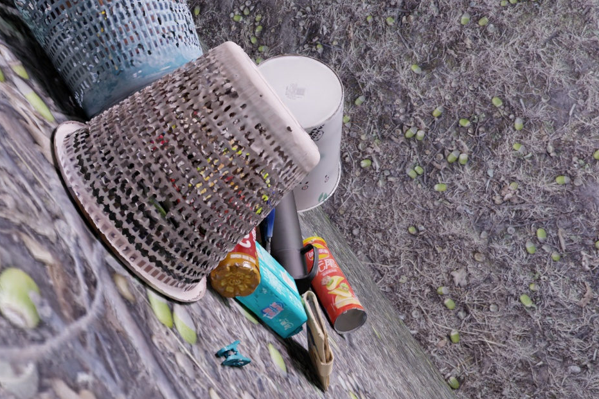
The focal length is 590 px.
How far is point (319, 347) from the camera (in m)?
0.775
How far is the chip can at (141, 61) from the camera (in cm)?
93.9
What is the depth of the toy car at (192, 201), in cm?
76.6
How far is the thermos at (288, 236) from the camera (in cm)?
95.5
